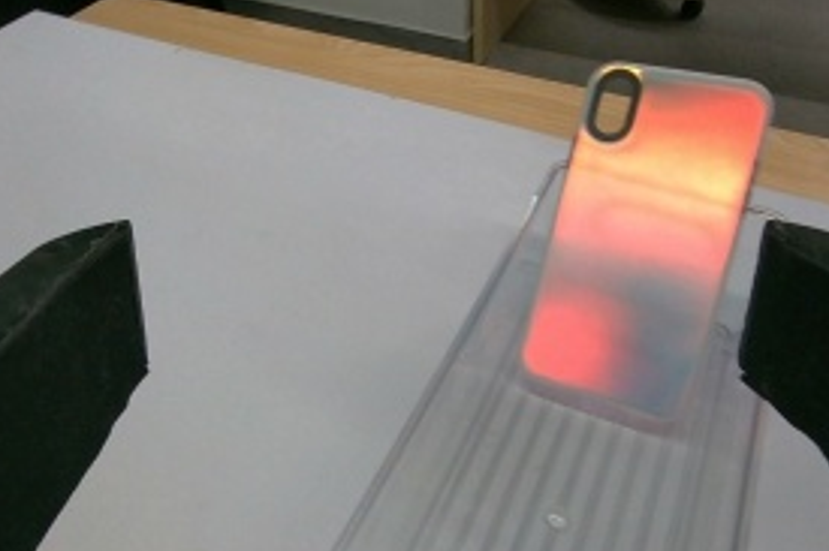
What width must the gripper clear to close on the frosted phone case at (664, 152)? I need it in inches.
2.7in

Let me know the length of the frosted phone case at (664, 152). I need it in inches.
5.9in

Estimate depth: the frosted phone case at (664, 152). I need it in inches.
10.7in

